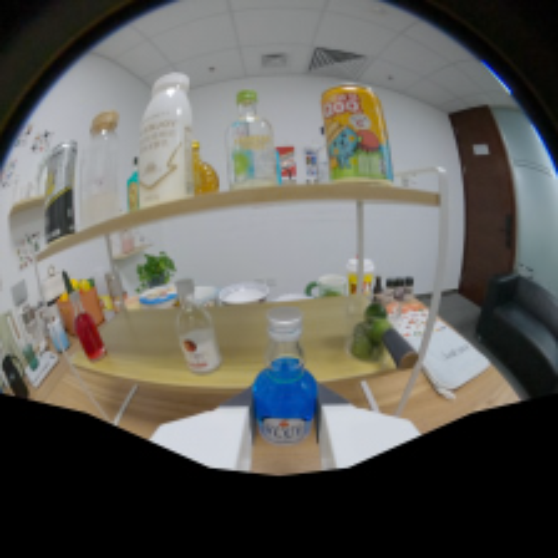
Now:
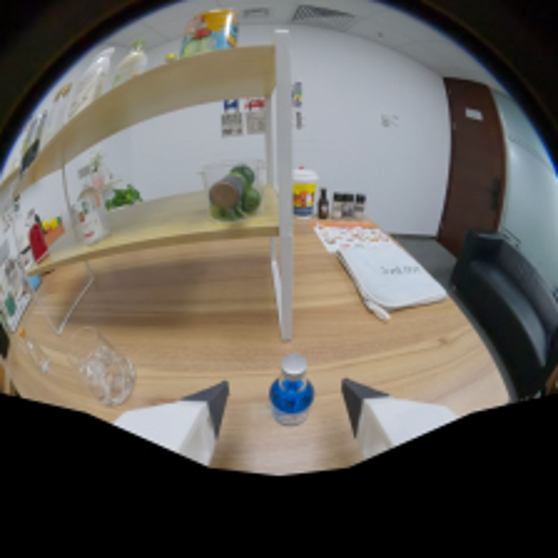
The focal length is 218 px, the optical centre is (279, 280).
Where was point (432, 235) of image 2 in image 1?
[454, 288]
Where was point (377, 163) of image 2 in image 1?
[400, 227]
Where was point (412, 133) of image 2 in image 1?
[429, 189]
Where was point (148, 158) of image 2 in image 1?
[178, 224]
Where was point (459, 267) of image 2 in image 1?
[483, 317]
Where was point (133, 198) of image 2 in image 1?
[167, 267]
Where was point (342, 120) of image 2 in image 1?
hidden
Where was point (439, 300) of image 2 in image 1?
[485, 369]
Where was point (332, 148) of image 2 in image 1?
hidden
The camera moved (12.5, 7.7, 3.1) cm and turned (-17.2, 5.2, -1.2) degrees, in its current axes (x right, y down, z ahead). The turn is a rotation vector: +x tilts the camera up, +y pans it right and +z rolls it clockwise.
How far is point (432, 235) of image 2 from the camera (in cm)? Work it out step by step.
Same point in image 1: (454, 288)
Lens distortion: too large to triangulate
Estimated depth ≈ 237.2 cm
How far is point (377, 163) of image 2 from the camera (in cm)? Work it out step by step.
Same point in image 1: (400, 227)
Lens distortion: too large to triangulate
Estimated depth ≈ 180.3 cm
